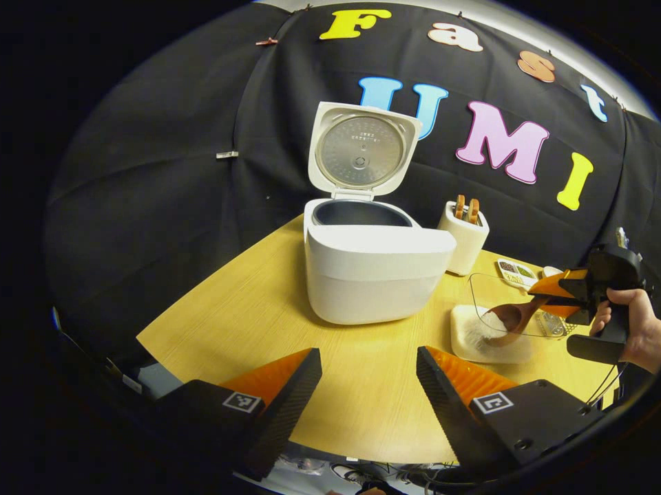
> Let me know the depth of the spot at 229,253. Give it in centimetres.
It's 97.3 centimetres away.
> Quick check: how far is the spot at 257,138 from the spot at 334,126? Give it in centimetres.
53.9 centimetres or so.
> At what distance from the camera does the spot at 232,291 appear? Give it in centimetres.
I'd say 41.8 centimetres.
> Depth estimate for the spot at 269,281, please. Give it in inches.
Estimated at 18.1 inches.
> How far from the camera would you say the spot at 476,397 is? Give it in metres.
It's 0.062 metres away.
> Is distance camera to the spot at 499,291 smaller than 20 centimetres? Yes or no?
no
